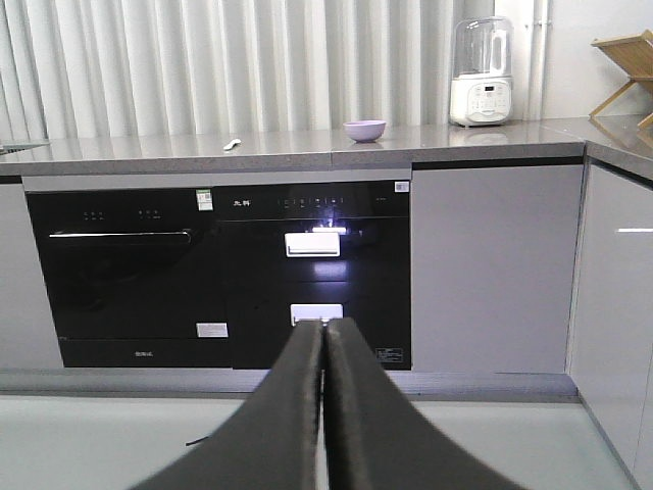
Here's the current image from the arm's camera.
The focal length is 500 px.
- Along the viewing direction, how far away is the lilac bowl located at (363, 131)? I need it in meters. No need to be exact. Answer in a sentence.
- The lilac bowl located at (363, 131) sits 1.53 m from the camera.
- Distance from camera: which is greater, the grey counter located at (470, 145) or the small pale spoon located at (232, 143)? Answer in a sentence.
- Of the grey counter located at (470, 145) and the small pale spoon located at (232, 143), the one farther from the camera is the small pale spoon.
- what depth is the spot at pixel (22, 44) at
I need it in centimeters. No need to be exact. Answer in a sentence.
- The camera sees the spot at pixel (22, 44) at a depth of 207 cm.
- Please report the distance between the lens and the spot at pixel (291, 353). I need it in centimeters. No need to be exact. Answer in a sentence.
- The camera sees the spot at pixel (291, 353) at a depth of 10 cm.
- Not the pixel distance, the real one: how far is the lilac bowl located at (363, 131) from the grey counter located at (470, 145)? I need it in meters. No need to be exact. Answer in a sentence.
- The distance separating the lilac bowl located at (363, 131) and the grey counter located at (470, 145) is roughly 0.32 m.
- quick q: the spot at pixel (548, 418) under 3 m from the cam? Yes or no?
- Yes
